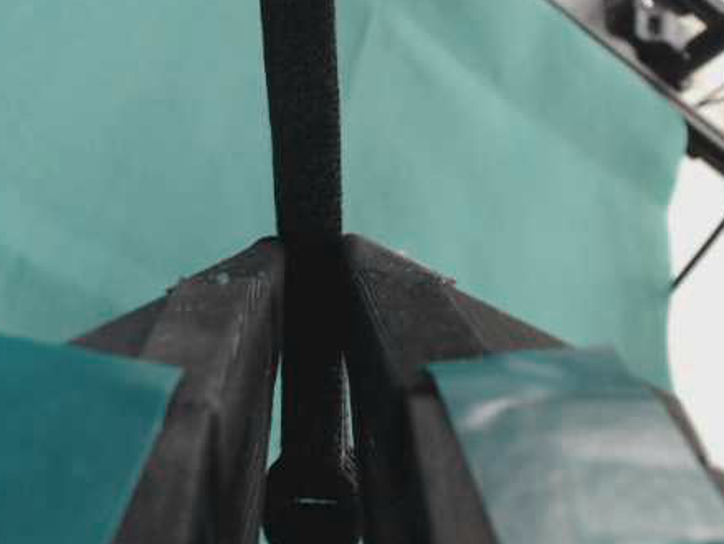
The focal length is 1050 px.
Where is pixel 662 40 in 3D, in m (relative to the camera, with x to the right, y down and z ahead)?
(0.221, -0.171, 0.789)

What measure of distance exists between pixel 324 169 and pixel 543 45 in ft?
1.701

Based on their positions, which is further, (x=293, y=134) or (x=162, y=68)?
(x=162, y=68)

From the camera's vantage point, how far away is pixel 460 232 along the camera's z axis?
1.693 feet

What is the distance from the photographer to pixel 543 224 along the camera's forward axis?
56.4 cm

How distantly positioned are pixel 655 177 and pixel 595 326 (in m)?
0.150

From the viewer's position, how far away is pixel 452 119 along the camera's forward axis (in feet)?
1.839

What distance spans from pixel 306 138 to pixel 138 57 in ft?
1.007

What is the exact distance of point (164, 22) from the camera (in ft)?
1.505

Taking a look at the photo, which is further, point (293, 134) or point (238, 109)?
point (238, 109)

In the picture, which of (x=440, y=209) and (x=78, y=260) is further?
(x=440, y=209)

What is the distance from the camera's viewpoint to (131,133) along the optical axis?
1.357 ft

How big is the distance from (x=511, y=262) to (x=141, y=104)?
0.673 ft

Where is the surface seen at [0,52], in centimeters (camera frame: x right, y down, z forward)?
(-13.8, -8.4, 39.2)

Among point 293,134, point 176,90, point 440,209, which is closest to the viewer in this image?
point 293,134

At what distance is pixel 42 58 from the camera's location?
404 millimetres

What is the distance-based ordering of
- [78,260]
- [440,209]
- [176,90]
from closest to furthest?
[78,260]
[176,90]
[440,209]

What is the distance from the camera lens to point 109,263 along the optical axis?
0.376 metres

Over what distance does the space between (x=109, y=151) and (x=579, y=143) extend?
0.316 meters

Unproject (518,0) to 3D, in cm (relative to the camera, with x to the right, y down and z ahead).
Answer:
(9.6, -16.6, 64.8)

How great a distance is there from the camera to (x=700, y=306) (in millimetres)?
625

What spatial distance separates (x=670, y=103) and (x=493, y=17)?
0.155 metres

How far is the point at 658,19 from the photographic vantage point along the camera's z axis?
809mm
